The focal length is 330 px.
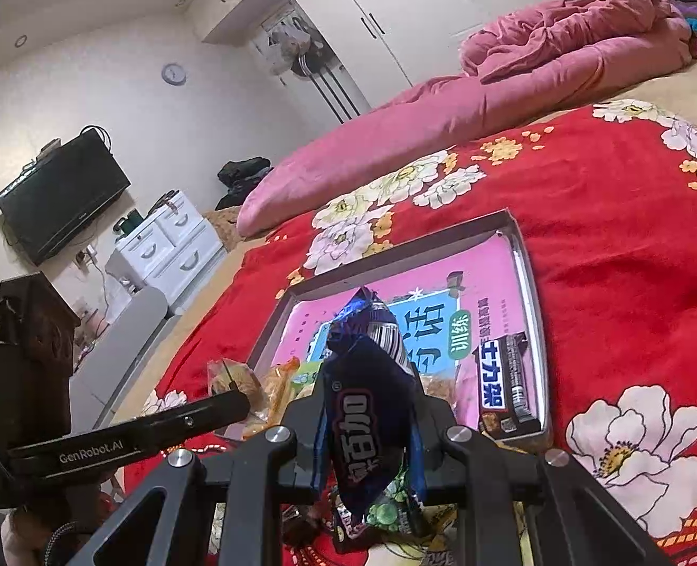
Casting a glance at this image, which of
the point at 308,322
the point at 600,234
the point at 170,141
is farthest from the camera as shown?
the point at 170,141

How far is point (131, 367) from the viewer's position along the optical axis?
117.0 cm

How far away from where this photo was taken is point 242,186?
224.6 centimetres

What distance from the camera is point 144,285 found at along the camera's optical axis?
138.7 centimetres

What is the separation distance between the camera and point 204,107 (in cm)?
225.6

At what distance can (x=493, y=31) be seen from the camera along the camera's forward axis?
2.194 feet

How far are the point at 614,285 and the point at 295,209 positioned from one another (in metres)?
0.732

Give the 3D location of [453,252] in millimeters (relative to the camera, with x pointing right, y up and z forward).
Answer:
(110, 32, 327)

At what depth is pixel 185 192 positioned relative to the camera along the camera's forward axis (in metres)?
2.027

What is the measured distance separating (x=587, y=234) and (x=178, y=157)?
8.067ft

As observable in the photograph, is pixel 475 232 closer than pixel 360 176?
Yes

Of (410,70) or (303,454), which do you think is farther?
(410,70)

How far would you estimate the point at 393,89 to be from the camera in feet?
7.602

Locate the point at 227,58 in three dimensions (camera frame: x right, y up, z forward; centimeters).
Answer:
(-125.8, 226.0, 253.9)

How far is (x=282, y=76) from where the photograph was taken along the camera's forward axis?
9.733 feet

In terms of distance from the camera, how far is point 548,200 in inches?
11.15

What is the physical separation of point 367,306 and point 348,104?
138.25 inches

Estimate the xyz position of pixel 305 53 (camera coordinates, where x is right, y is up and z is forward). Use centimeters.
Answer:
(-48.3, 236.7, 271.0)

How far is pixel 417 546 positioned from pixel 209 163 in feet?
8.600

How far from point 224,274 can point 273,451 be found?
0.881m

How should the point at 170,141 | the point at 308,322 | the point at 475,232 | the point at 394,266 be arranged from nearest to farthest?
1. the point at 475,232
2. the point at 394,266
3. the point at 308,322
4. the point at 170,141

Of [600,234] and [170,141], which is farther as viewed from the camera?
[170,141]

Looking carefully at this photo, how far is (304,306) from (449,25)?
2548 millimetres
